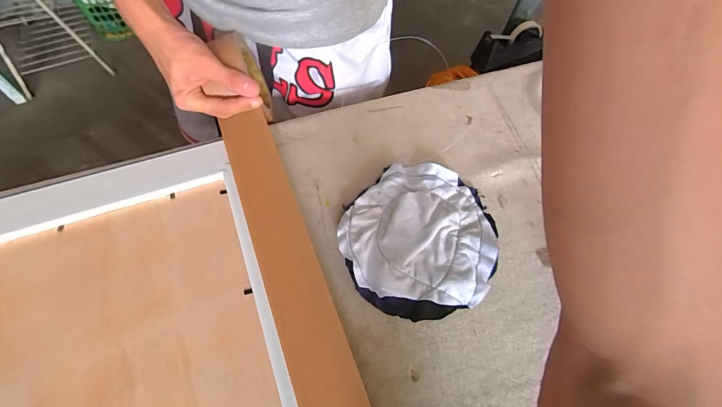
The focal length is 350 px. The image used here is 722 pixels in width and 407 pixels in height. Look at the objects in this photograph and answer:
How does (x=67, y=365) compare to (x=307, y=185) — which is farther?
(x=307, y=185)

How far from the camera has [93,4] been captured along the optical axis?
163.2 centimetres

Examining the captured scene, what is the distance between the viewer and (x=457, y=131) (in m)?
0.430

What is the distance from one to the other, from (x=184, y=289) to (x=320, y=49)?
300 millimetres

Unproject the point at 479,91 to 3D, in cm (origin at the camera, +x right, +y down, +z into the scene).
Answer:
(15.9, -15.0, 47.3)

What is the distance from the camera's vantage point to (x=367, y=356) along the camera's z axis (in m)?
0.295

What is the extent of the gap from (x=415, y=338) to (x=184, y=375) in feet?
0.605

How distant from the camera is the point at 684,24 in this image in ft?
0.237

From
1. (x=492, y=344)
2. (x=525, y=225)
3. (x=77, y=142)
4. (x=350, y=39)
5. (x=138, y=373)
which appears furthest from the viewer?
(x=77, y=142)

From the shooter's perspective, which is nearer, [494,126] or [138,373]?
[138,373]

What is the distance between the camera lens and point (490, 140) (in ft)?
1.396

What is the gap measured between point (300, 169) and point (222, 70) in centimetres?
12.7

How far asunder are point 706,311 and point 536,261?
27.3cm

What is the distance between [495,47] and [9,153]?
5.892 feet

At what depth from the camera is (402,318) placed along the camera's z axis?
1.014 ft

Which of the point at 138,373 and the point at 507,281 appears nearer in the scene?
the point at 138,373

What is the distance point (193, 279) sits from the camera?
30.4 cm

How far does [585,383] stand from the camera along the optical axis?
128 millimetres

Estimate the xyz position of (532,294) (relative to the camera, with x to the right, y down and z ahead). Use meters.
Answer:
(0.160, 0.084, 0.329)

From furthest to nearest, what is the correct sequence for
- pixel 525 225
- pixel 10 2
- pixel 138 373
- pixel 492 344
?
pixel 10 2, pixel 525 225, pixel 492 344, pixel 138 373

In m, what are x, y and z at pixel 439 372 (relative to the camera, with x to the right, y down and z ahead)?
(0.064, 0.138, 0.289)

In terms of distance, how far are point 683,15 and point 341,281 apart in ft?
0.951

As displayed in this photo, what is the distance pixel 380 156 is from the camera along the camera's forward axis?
1.319ft
